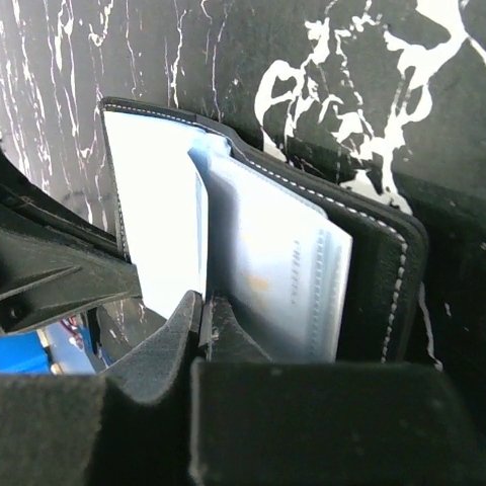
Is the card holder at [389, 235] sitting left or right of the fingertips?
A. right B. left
A
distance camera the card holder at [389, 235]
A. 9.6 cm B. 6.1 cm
A
